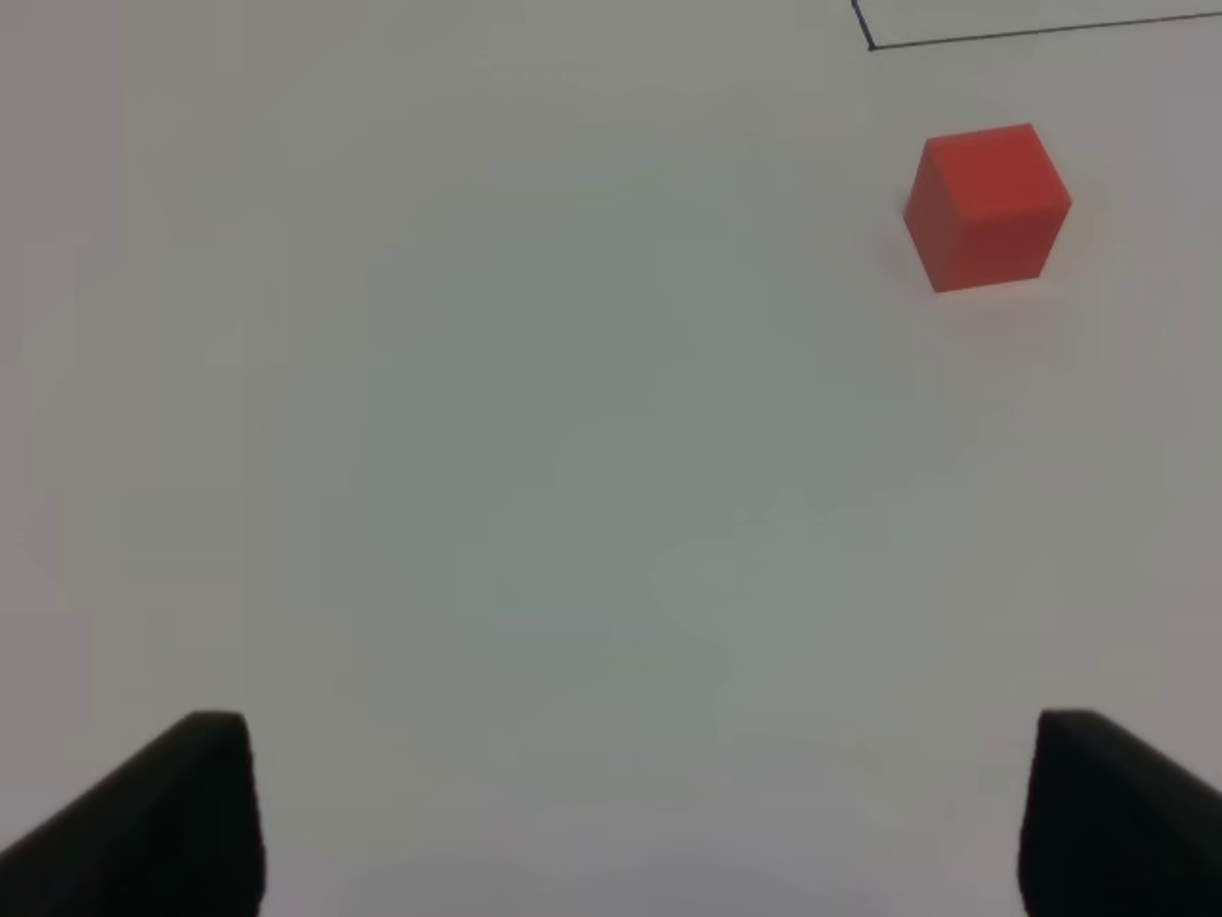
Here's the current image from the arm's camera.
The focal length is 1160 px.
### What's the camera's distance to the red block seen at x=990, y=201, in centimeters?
~39.2 cm.

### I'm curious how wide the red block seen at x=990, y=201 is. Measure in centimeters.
~5.7 cm.

